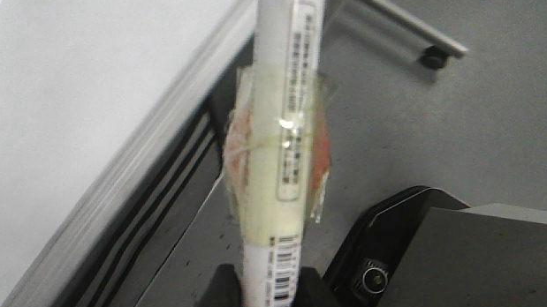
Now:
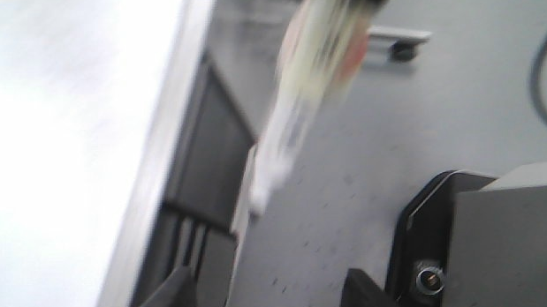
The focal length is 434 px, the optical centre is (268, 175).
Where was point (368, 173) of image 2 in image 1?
[351, 162]
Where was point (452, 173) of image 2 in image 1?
[430, 188]
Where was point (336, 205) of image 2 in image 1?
hidden
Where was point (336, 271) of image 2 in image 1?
hidden
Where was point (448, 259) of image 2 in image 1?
[397, 266]
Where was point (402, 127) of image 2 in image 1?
[398, 131]
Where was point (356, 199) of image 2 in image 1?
[330, 182]
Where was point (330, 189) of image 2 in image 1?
hidden
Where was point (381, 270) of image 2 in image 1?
[327, 255]
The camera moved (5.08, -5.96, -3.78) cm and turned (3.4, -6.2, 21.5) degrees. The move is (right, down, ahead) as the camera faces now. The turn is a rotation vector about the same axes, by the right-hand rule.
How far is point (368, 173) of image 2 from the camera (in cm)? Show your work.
Match in image 1: (351, 162)
Lens distortion: small
Corrected for the turn = (351, 162) rotated by (-3.4, 6.2, -21.5) degrees = (393, 148)
Shift in x = 393 - 368 = 25 px
Pixels from centre = 393 - 268 = 125 px
Depth = (focal length * move right - pixels from centre * move ahead) / shift = (434 * 5.08 - 125 * (-3.78)) / 25 = (2204.72 - (-472.5)) / 25 = 2677.22 / 25 = 107.1 cm
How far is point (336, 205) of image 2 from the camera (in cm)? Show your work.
Match in image 1: hidden, so can't triangulate
Depth by eye ≈ 107.4 cm
